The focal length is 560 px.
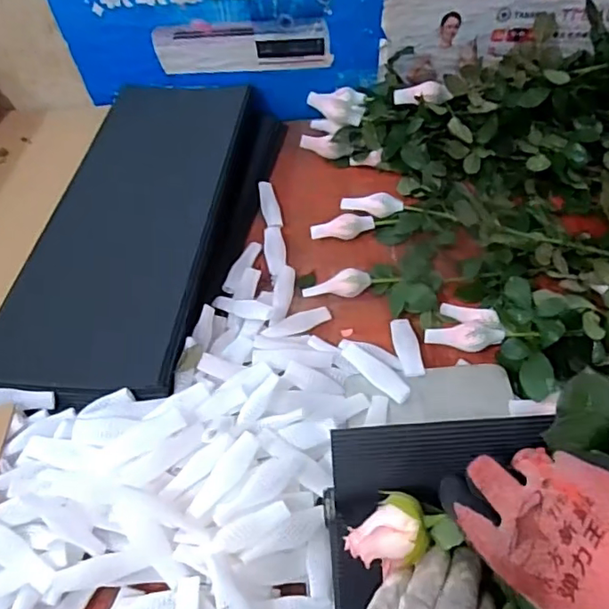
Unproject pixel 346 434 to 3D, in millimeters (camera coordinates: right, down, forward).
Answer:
(28, 87, 373)

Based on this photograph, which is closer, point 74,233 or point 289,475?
point 289,475

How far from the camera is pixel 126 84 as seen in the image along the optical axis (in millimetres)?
939

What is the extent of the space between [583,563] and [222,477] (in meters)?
0.322

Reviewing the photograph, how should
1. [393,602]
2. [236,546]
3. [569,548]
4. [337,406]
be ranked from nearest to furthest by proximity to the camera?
[569,548], [393,602], [236,546], [337,406]

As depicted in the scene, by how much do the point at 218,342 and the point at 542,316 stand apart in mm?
362

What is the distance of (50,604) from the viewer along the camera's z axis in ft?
1.643

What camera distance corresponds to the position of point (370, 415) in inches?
22.84

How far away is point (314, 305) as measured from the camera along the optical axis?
27.71 inches

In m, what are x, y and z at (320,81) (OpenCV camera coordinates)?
(0.026, -0.371, 0.924)

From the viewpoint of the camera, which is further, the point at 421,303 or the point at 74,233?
the point at 74,233

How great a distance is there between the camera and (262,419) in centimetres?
56.0

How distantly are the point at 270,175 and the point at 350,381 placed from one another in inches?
15.01

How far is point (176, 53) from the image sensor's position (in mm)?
908

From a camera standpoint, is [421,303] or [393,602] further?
[421,303]

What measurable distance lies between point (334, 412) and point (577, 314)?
27.7cm

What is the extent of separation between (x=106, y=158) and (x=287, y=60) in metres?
0.332

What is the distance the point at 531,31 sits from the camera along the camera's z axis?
32.12 inches

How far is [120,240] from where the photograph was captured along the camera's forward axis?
0.819 m

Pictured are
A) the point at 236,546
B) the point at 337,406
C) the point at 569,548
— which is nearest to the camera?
the point at 569,548

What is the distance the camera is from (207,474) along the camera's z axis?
0.515 metres

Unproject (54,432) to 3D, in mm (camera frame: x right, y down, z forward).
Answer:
(-250, 128, 556)

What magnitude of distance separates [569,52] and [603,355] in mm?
513
